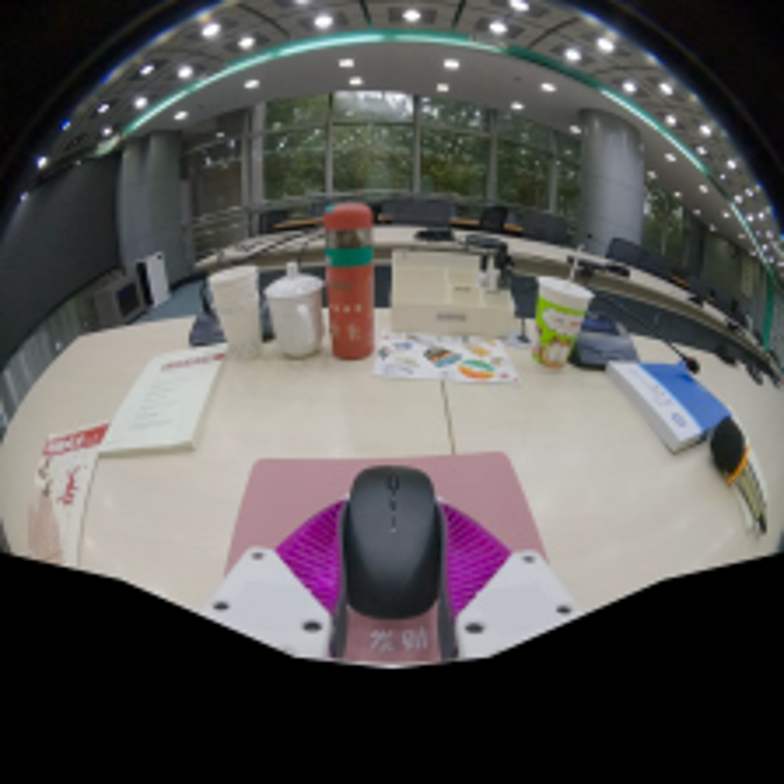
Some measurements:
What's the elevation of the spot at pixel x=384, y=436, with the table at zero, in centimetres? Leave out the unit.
0.0
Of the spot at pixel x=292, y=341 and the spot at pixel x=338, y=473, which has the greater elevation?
spot at pixel x=292, y=341
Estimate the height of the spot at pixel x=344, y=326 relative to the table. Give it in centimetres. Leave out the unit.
5.5
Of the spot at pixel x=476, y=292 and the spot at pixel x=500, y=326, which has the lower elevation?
spot at pixel x=500, y=326
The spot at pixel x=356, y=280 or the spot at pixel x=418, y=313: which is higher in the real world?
spot at pixel x=356, y=280
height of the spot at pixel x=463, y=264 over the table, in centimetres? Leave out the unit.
10.6
